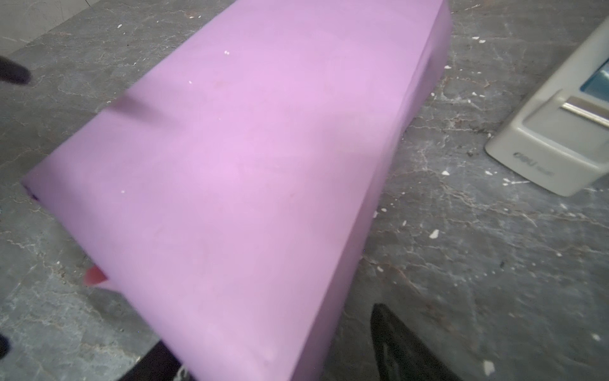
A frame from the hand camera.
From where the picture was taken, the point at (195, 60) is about 4.6 in away.
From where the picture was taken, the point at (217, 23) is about 5.2 in away.
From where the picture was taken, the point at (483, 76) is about 7.4 in away.
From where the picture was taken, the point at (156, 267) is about 2.4 in away.
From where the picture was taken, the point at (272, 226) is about 2.5 in away.
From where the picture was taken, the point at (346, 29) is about 4.4 in away.
